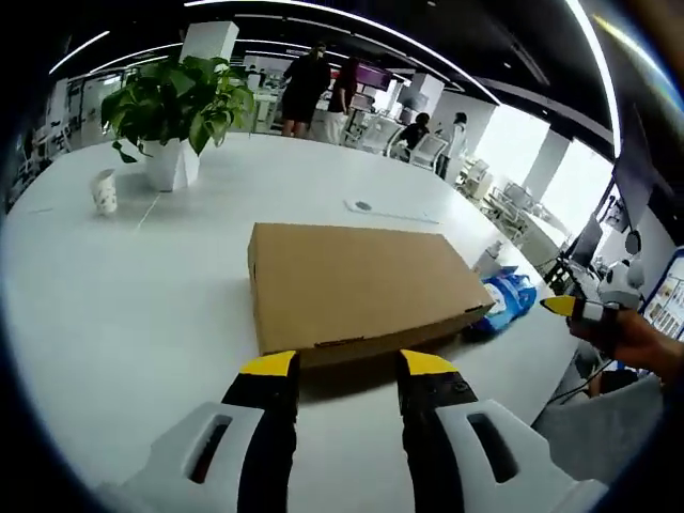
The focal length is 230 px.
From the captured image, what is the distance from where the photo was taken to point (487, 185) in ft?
12.939

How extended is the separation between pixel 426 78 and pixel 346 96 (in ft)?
14.888

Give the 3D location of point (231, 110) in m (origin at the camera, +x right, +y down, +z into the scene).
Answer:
(-0.262, -0.317, 0.371)

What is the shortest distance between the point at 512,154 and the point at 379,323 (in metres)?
5.519

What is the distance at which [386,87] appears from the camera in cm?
267.5

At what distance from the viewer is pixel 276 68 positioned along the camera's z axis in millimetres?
4078

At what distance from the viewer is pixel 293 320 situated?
0.548 feet

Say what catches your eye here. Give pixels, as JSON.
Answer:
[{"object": "white table", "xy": [128, 310]}]

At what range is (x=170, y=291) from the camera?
0.227 m

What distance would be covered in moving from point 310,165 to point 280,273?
1.910ft

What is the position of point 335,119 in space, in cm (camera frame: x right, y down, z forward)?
(-19.0, -167.5, 242.9)

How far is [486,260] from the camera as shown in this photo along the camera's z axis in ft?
1.348

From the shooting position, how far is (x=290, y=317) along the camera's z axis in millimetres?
167

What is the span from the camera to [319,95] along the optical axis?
2203mm

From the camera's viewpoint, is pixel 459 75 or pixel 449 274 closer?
pixel 449 274

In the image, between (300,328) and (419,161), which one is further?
(419,161)

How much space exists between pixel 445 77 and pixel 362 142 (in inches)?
192.76
